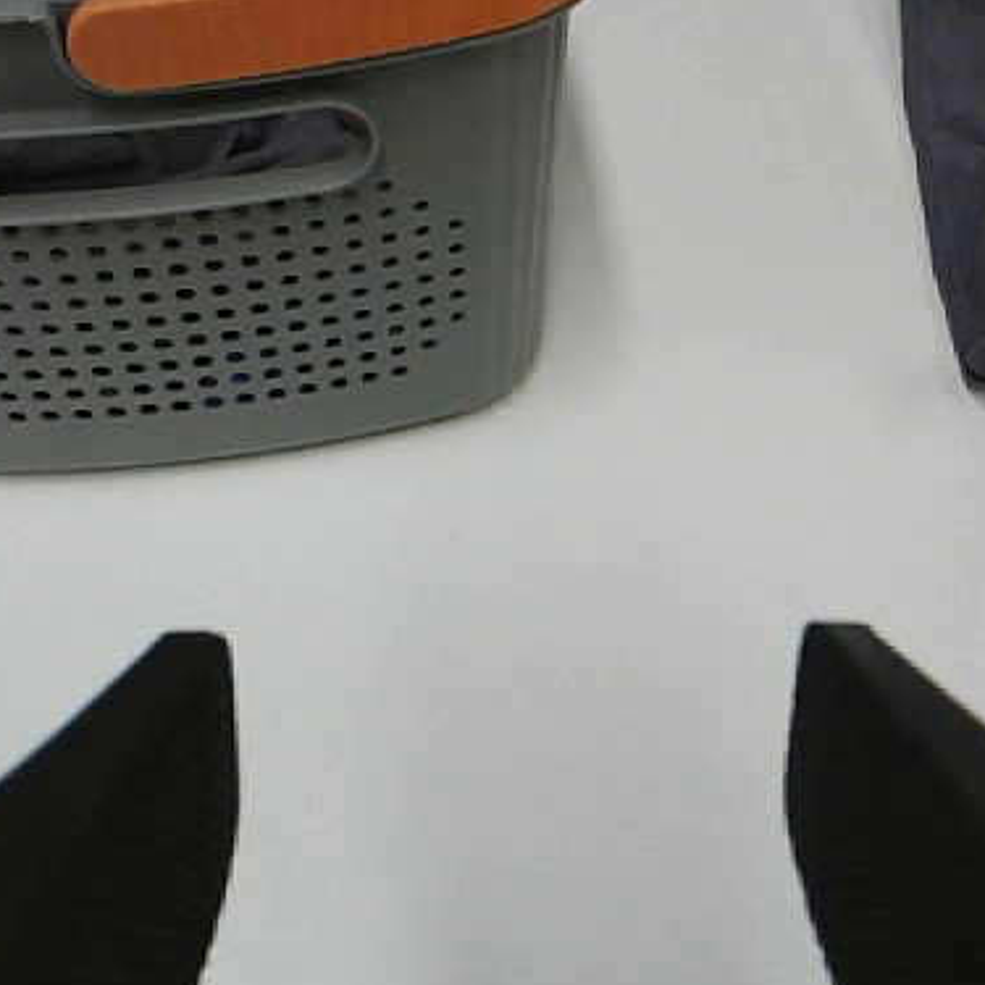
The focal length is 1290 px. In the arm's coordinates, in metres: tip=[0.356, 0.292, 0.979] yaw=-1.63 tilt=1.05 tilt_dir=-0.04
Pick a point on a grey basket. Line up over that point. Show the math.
Grey basket: pixel (200, 253)
Spot straight below the gripper: below the picture
Error right in the picture ≈ -0.088 m
Error up in the picture ≈ 0.210 m
Picture right, in the arm's axes = (cos(yaw), sin(yaw)) = (cos(-1.63), sin(-1.63)) = (-0.059, -0.998)
Picture up, in the arm's axes = (-sin(yaw), cos(yaw)) = (0.998, -0.059)
Move = error right × picture right + error up × picture up = -0.088 × (-0.059, -0.998) + 0.210 × (0.998, -0.059) = (0.215, 0.075) m
Goal = tip + move = (0.356, 0.292) + (0.215, 0.075) = (0.571, 0.367) m
Length of the move = √(0.215² + 0.075²) = 0.228 m
Lined up before the move (within 0.02 m)? 0.228 ≥ 0.02, so no
